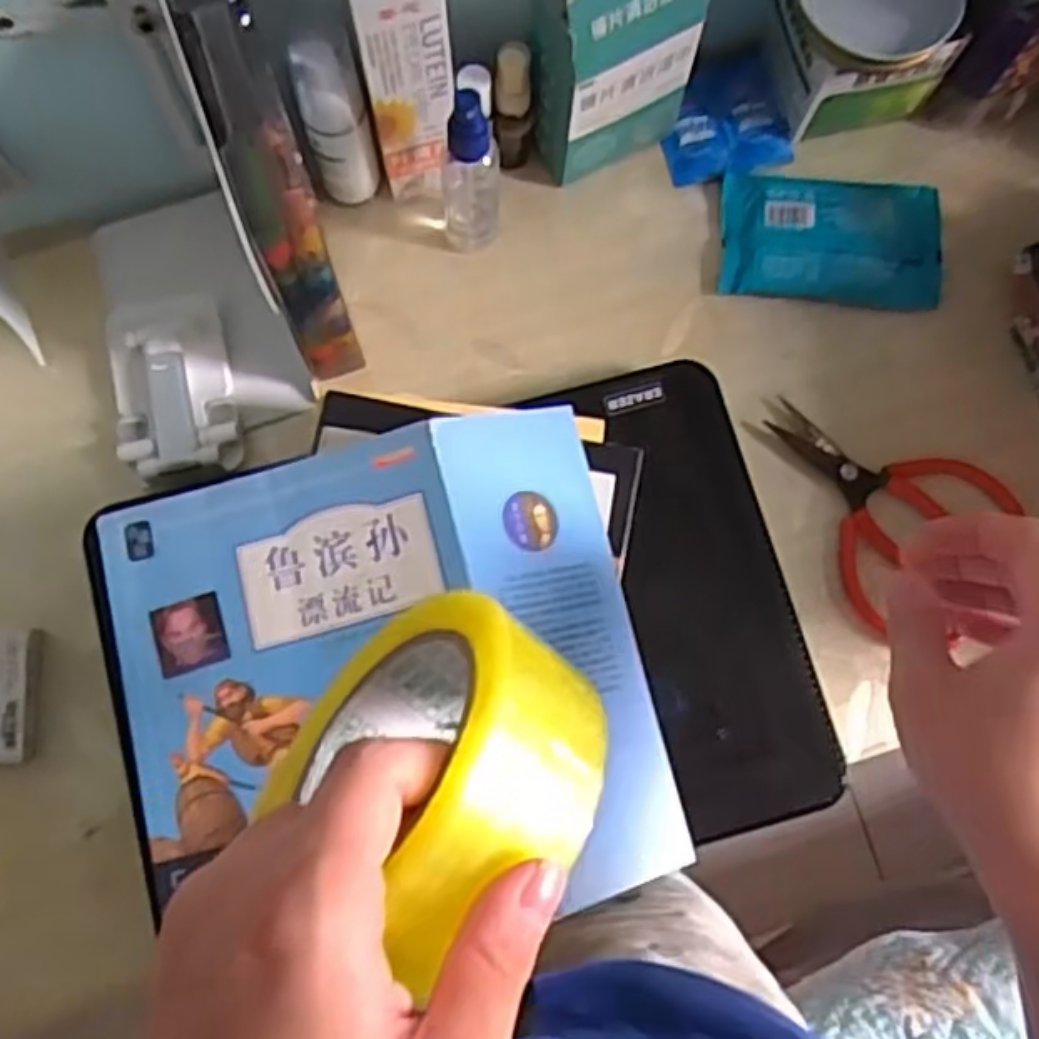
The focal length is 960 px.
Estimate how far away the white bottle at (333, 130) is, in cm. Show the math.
Endpoints: (314, 36), (356, 206)
True size ≈ 9.7 cm
Apparent size = √((356 − 314)² + (206 − 36)²) = 175 px
Distance = focal length × true size / apparent size = 960 × 9.7 / 175 = 53.2 cm
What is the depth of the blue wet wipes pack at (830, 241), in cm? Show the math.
Endpoints: (720, 234), (943, 251)
True size ≈ 13.6 cm
Apparent size = √((943 − 720)² + (251 − 234)²) = 224 px
Distance = focal length × true size / apparent size = 960 × 13.6 / 224 = 58.3 cm
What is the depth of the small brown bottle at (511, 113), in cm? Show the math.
Endpoints: (512, 41), (516, 169)
True size ≈ 7.4 cm
Apparent size = √((516 − 512)² + (169 − 41)²) = 128 px
Distance = focal length × true size / apparent size = 960 × 7.4 / 128 = 55.5 cm
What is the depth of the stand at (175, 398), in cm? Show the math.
Endpoints: (162, 301), (183, 471)
True size ≈ 9.7 cm
Apparent size = √((183 − 162)² + (471 − 301)²) = 171 px
Distance = focal length × true size / apparent size = 960 × 9.7 / 171 = 54.5 cm
